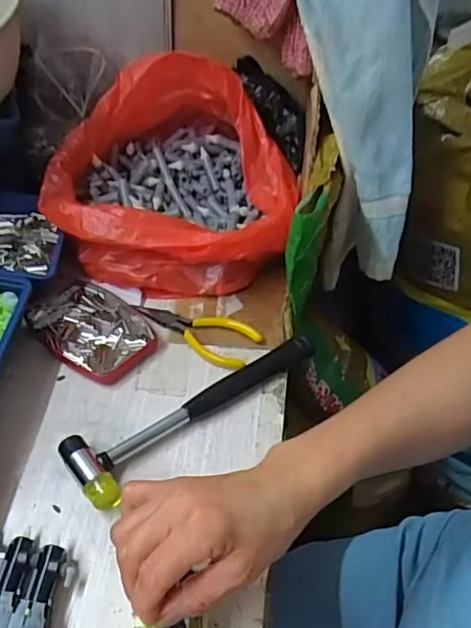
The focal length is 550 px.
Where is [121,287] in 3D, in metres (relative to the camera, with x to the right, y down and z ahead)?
(-0.116, -0.018, 0.544)

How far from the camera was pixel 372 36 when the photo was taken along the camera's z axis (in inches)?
18.48

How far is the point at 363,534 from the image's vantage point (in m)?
0.51

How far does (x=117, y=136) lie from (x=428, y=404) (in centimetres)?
43.3

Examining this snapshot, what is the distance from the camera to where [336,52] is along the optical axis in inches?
18.75

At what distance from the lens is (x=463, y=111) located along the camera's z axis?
69.8 centimetres

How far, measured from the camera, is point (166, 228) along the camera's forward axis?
0.51m

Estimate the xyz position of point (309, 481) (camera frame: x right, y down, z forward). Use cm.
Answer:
(4.0, 9.8, 30.1)

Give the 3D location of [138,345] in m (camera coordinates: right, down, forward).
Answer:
(-0.092, 0.035, 0.495)

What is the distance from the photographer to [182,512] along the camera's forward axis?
26.5 cm

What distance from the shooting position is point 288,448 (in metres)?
0.33

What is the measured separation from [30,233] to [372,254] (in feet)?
1.10

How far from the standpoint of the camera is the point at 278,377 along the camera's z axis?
47.6 centimetres

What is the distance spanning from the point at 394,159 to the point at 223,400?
0.824 feet

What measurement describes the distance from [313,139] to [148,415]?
11.04 inches

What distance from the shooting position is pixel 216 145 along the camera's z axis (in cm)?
64.8
